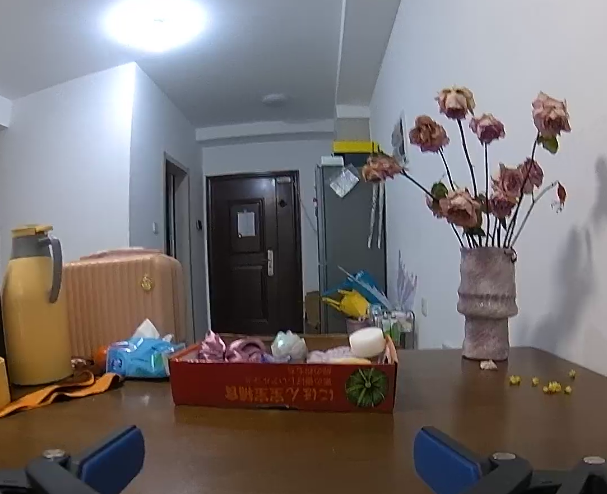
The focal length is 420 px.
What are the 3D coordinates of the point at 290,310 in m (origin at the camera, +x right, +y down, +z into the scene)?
(-0.164, 0.774, 5.056)

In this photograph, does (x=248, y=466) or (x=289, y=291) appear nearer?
(x=248, y=466)

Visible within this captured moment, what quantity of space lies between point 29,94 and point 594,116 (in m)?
4.075

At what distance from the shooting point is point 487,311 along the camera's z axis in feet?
2.591

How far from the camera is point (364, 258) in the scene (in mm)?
3369

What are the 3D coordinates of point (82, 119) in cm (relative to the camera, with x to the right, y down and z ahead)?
(-178.3, -114.6, 302.6)

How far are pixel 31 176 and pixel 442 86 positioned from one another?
3.176 m

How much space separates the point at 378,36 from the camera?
2659 mm

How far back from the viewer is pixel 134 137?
3100mm

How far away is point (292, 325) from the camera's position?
5.042 m

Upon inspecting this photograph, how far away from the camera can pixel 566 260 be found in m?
0.808

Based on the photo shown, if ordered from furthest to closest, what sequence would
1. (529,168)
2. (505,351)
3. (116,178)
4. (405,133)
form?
1. (116,178)
2. (405,133)
3. (505,351)
4. (529,168)

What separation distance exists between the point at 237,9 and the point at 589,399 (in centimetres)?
287.7

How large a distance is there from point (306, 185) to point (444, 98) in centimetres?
441.2

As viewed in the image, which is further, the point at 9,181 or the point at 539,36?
the point at 9,181

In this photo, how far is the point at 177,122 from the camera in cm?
419.9

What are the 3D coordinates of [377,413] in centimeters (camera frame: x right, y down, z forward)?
(10.1, 21.7, 51.6)

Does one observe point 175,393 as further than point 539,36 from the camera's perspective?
No

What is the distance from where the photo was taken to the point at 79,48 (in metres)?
2.624

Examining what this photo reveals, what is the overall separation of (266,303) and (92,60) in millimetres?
3405

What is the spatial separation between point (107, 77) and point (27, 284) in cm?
304.8

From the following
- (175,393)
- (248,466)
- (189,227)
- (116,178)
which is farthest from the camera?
(189,227)

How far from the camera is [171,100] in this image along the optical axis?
3965mm
